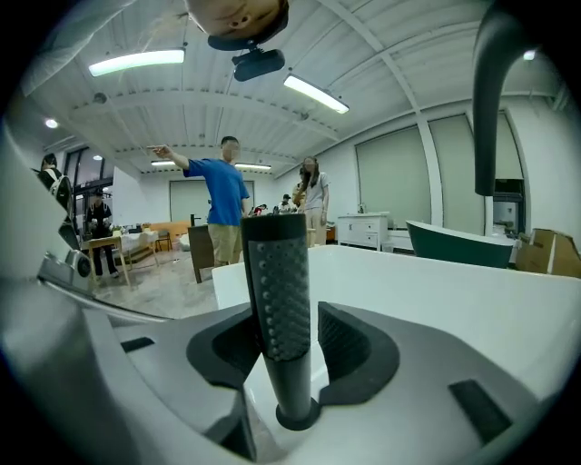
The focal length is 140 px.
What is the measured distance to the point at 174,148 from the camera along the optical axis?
258.2 centimetres

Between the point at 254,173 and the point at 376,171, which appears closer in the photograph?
the point at 376,171

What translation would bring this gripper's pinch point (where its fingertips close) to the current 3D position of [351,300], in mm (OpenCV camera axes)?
(345, 326, 594)

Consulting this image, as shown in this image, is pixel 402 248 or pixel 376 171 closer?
pixel 402 248

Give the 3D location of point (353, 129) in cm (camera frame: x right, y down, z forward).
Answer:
(144.0, -245.1, 261.1)

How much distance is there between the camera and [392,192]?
245.1 cm

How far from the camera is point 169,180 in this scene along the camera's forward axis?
3620mm

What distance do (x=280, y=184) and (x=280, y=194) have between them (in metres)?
0.405

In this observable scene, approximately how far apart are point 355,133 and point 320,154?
1395mm

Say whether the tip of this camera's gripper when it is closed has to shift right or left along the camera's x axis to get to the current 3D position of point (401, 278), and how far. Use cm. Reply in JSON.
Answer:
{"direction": "right", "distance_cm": 50.2}

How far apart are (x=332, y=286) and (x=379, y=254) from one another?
32.4cm

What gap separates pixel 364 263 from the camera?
67.2 cm

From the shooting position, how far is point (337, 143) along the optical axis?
10.183 feet

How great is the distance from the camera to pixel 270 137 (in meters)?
3.121

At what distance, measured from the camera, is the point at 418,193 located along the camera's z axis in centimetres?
202.1

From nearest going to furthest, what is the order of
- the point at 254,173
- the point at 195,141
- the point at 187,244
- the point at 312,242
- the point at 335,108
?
the point at 312,242
the point at 335,108
the point at 195,141
the point at 187,244
the point at 254,173

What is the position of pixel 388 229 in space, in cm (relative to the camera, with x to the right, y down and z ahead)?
(207.7, -9.2, 262.5)

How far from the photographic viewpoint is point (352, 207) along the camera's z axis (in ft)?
10.713

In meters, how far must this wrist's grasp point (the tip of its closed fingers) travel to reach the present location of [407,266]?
0.653

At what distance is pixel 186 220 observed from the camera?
4.196 meters

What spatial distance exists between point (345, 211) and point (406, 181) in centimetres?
161.1

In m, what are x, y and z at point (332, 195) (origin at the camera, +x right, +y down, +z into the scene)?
(1.140, -1.068, 3.710)

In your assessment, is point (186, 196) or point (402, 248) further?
point (186, 196)

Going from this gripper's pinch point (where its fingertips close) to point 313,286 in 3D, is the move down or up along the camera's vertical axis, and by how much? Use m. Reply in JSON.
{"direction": "down", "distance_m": 0.244}

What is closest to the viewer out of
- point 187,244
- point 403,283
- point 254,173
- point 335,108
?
point 403,283

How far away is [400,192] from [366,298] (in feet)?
8.981

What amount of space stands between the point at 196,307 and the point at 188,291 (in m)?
0.441
